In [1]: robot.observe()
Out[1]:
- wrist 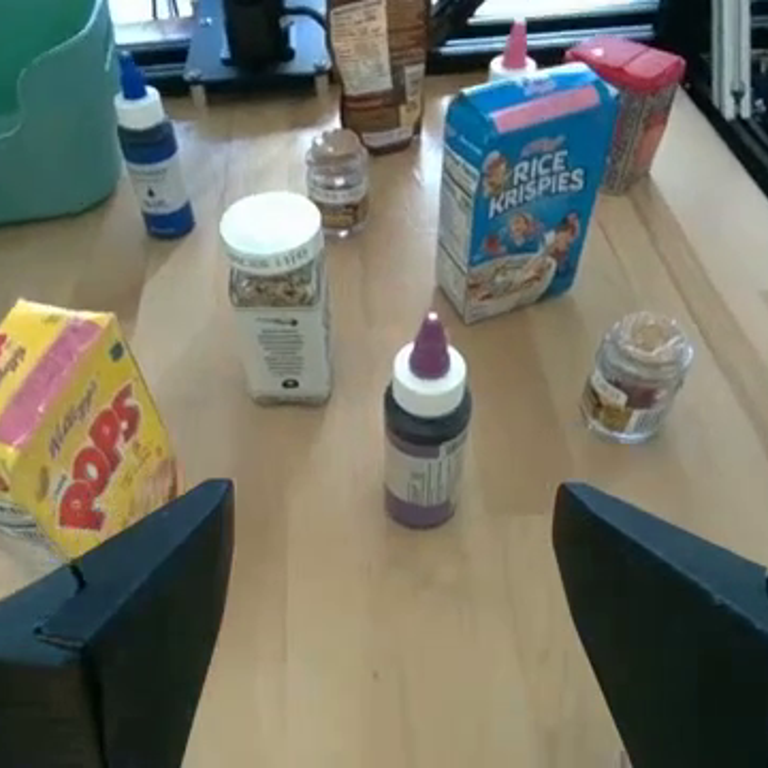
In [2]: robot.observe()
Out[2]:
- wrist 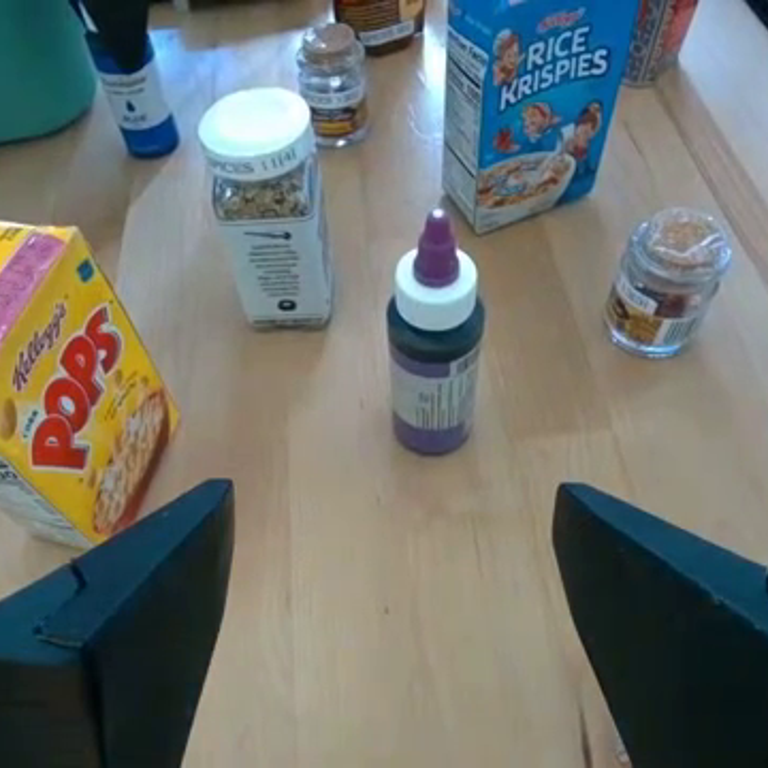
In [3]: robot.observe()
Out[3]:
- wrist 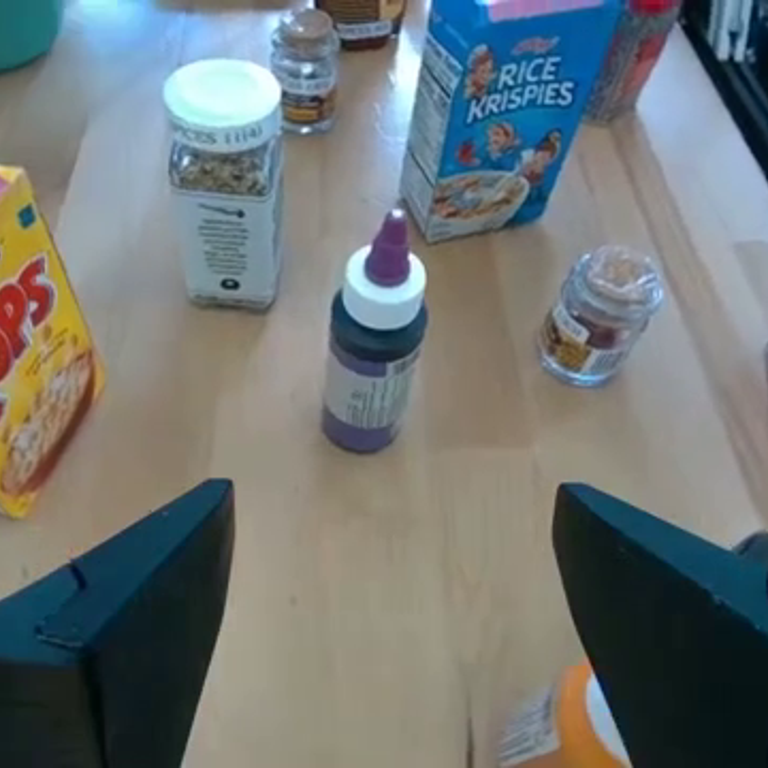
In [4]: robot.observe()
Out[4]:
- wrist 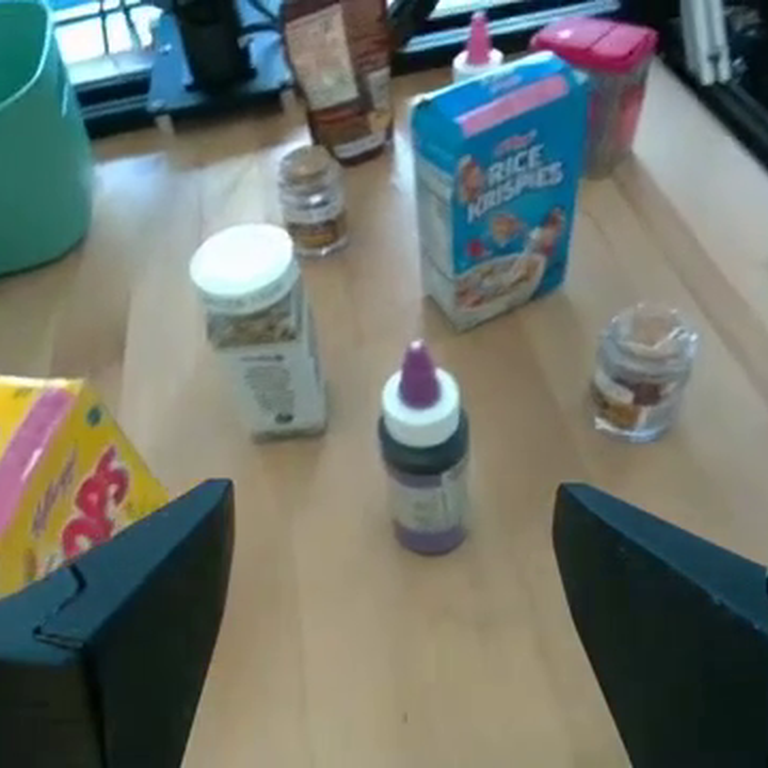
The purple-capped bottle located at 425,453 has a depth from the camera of 25 centimeters.
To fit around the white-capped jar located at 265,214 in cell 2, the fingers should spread 4 centimeters.
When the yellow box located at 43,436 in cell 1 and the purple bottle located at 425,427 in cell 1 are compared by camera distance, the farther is the purple bottle.
